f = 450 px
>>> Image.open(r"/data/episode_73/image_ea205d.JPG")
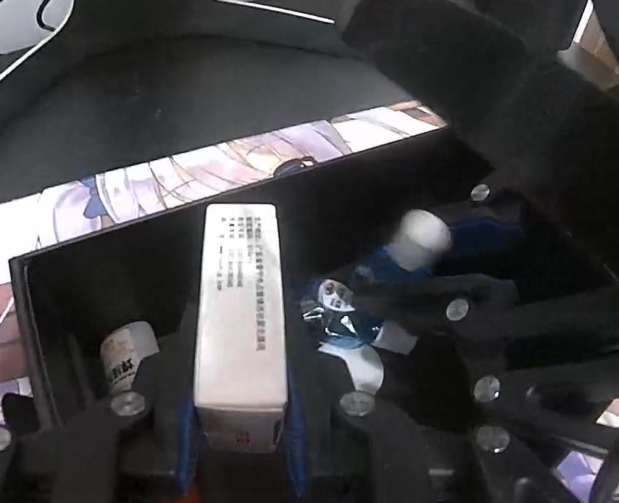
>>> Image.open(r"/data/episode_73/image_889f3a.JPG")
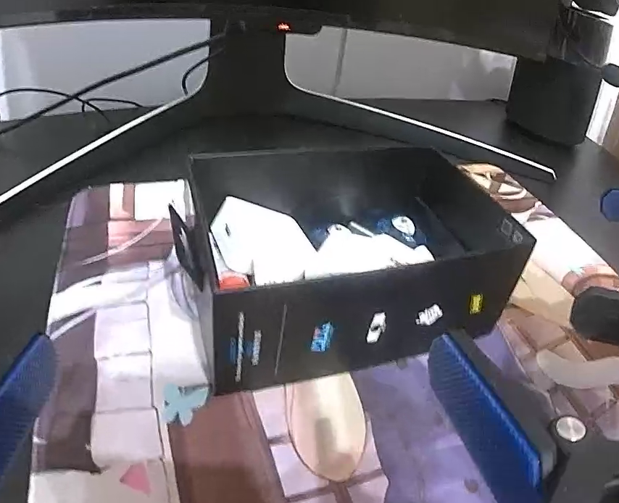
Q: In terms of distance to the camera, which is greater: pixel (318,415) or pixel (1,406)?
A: pixel (318,415)
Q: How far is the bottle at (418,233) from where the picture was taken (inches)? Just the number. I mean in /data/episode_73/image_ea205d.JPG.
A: 5.8
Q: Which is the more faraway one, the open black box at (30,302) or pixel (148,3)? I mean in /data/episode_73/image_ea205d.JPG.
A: pixel (148,3)
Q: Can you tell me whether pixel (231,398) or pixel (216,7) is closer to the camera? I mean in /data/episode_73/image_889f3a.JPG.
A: pixel (231,398)
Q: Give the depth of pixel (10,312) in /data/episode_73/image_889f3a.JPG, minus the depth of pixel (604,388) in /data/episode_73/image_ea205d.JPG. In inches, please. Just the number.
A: 5.8
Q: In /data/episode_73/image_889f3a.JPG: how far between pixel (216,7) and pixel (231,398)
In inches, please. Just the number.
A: 10.6
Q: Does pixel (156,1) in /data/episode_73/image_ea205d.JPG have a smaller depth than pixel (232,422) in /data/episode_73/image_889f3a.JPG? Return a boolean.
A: false
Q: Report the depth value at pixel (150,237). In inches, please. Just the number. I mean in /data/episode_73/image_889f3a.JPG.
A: 12.0
